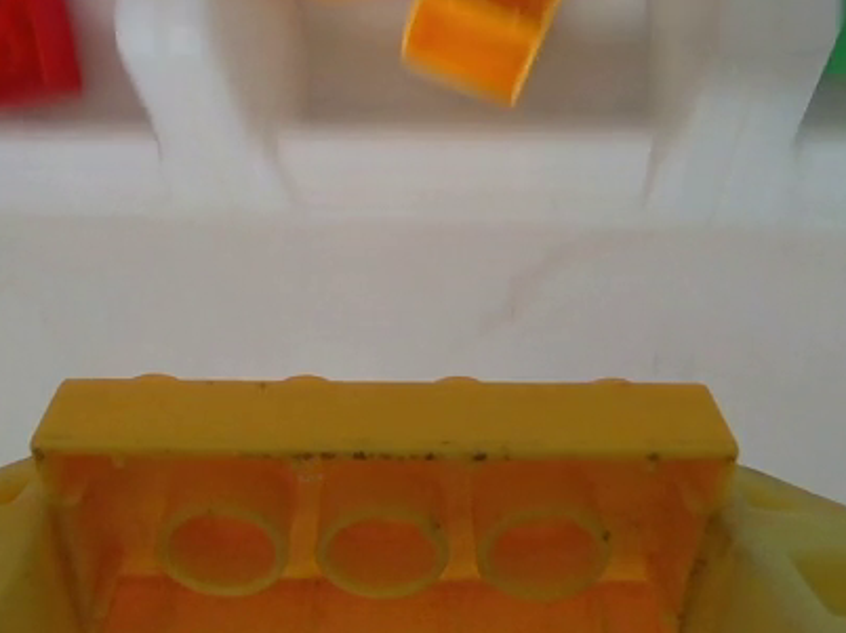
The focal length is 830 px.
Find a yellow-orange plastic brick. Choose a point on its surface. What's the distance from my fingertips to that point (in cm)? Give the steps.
Where the fingertips would meet: at (384, 503), depth ≈ 9.4 cm
Yellow-orange plastic brick: at (453, 522), depth ≈ 8.0 cm
Forward = object depth − fingertip depth = 8.0 − 9.4 = -1.4 cm
Right of the fingertips ≈ 0.6 cm
Down from the fingertips ≈ -0.3 cm
Straight-line distance = √(forward² + right² + down²) = √((-1.4)² + 0.6² + (-0.3)²) = 1.6 cm
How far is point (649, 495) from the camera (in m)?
0.08
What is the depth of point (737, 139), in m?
0.17
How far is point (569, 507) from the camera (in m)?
0.08
